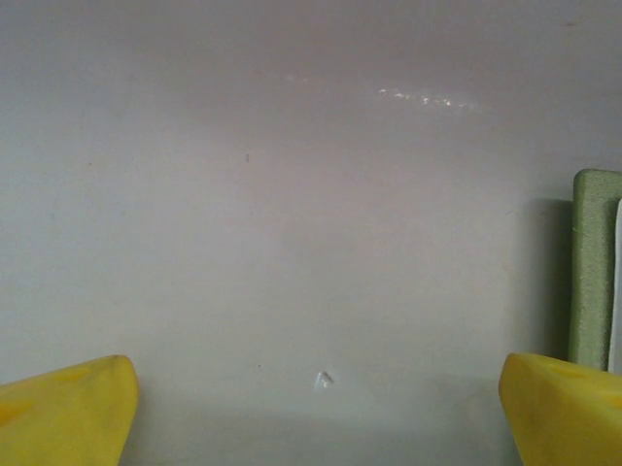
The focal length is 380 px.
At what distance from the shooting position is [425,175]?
0.11 metres

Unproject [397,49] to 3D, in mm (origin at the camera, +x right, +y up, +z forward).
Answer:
(26, 56, 115)

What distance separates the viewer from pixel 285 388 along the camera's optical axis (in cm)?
10.5

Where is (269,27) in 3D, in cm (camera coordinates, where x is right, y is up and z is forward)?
(-1.3, 6.2, 11.5)

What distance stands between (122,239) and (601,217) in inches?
5.24

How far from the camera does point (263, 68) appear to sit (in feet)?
0.37

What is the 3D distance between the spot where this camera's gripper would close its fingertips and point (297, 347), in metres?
0.01

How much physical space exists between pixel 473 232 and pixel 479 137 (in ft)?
0.09

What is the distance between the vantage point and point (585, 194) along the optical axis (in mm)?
106

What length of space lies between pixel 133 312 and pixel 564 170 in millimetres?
132

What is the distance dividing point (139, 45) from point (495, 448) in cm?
15.5

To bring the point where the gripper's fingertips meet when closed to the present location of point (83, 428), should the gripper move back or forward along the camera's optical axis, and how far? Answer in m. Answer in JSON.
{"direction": "back", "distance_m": 0.018}

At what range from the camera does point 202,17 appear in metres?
0.12

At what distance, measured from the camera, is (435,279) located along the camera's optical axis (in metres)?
0.11

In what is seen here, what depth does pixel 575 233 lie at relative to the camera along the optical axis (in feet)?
0.34

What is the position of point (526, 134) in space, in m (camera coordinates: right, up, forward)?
(0.065, 0.030, 0.114)

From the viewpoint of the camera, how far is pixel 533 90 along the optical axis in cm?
11.5

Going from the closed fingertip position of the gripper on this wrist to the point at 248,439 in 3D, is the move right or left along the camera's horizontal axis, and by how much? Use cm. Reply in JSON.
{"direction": "left", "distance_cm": 1.9}

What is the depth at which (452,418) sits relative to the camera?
0.347 feet

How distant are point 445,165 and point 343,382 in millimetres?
69

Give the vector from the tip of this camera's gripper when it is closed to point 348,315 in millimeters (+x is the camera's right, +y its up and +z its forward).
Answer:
(9, 12, 14)

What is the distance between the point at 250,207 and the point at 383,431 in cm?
7.3
